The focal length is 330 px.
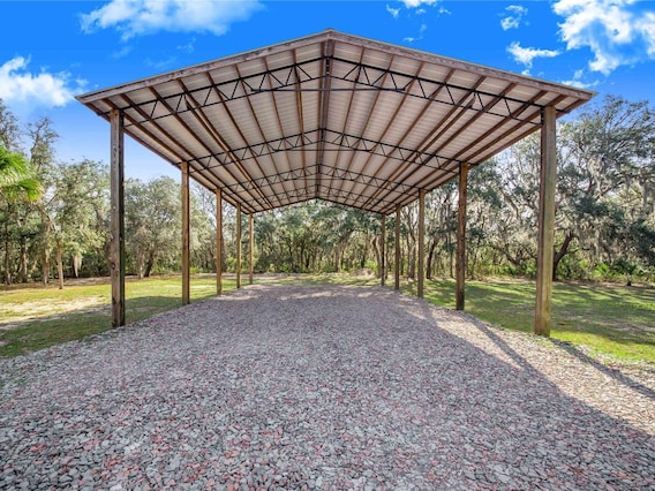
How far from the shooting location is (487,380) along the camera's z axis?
436 cm

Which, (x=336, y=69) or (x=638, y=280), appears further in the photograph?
(x=638, y=280)

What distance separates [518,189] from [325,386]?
21.1m

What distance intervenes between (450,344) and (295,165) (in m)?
10.3

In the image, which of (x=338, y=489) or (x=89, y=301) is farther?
(x=89, y=301)

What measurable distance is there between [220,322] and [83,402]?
4.50m

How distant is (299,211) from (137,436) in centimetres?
2791

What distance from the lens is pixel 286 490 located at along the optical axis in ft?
7.32

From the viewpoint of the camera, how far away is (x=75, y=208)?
58.8 ft

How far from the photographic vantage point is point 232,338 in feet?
21.1

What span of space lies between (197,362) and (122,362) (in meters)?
1.09

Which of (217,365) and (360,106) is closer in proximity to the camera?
(217,365)

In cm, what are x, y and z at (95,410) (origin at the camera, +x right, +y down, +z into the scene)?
(-234, 167, 336)

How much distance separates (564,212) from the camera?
18351mm

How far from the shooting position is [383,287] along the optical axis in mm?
17704

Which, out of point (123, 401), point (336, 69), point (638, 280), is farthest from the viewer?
point (638, 280)

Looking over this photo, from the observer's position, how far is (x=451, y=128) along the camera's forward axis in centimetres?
872

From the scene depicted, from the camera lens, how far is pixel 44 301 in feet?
38.2

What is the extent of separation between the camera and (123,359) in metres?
5.09

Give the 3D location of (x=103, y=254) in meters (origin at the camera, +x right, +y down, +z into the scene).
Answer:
(-19.57, 0.75, 29.14)

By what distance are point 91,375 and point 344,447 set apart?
11.9 ft

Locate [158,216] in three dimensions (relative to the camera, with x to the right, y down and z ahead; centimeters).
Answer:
(-1254, -219, 2470)

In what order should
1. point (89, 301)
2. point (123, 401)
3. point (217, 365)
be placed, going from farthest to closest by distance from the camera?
point (89, 301), point (217, 365), point (123, 401)
